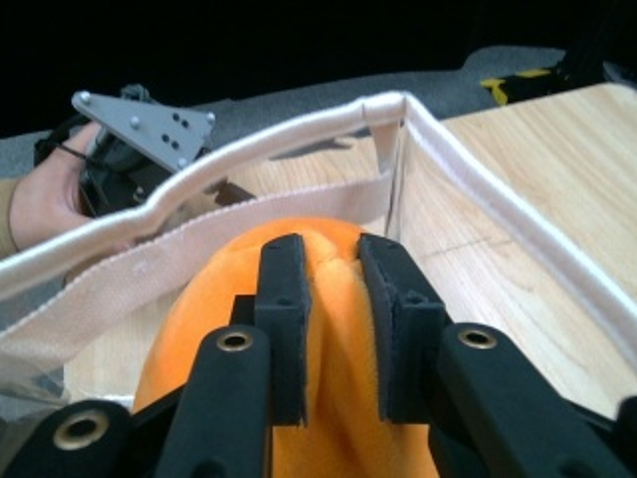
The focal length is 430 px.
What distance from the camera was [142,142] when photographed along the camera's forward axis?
246 millimetres

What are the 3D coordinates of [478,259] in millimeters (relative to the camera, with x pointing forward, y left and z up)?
(356, -128, -17)

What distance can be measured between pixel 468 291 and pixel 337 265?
269mm

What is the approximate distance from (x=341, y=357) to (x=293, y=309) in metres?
0.02

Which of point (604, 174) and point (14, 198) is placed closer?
point (14, 198)

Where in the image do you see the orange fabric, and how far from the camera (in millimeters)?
(335, 297), 90 millimeters

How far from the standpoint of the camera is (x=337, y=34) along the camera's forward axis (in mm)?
1265

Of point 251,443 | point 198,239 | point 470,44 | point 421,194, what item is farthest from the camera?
point 470,44

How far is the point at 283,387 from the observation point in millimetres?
77

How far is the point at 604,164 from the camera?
16.46 inches

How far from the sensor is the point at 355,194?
176 mm

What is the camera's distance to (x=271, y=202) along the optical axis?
0.18m

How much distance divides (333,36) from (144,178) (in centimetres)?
114.6

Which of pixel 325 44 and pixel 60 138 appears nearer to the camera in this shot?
pixel 60 138

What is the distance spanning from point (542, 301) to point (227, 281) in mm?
295

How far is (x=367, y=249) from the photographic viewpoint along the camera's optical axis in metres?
0.10

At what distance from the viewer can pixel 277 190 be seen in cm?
40.7

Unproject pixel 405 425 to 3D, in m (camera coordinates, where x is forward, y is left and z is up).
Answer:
(0.083, -0.016, -0.035)
